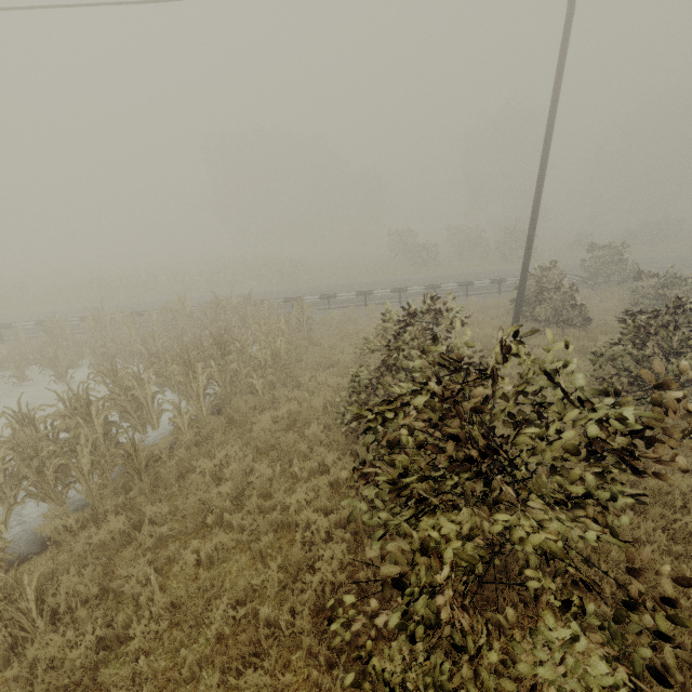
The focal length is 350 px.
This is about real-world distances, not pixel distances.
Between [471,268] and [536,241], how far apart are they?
22.4 m

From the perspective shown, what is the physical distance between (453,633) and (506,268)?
29399 mm

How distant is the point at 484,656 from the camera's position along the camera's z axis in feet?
6.95

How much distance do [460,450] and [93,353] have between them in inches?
557

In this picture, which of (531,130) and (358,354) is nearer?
(358,354)

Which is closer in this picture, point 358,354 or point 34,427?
point 34,427

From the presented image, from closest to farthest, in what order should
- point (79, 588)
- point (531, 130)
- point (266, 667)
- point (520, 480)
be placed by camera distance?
point (520, 480), point (266, 667), point (79, 588), point (531, 130)

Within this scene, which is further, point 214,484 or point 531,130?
point 531,130

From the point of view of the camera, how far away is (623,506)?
573 cm

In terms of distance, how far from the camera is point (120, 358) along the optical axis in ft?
45.1

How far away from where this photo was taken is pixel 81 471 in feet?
21.1

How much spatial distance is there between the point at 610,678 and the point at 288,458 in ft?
19.6

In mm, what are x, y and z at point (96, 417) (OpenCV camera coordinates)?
(-5242, 1512, 7277)

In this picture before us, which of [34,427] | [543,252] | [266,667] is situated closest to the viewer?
[266,667]

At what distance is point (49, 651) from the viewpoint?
3932mm

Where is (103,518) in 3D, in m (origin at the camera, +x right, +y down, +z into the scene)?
(-4.42, 3.14, 6.30)

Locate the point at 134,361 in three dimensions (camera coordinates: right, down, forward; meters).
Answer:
(-8.61, 0.64, 14.09)

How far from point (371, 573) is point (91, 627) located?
356 cm

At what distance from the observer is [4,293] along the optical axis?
84.7ft

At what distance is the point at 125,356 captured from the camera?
13.8 m

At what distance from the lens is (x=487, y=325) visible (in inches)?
561
